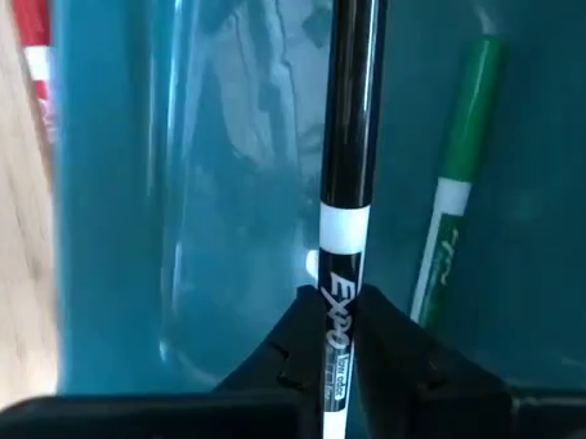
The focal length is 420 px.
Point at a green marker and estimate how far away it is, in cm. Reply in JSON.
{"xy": [461, 158], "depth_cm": 13.9}
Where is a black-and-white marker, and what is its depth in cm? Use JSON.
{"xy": [352, 113], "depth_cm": 8.3}
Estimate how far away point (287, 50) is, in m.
0.148
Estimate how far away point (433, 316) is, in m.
0.153
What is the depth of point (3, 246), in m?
0.184
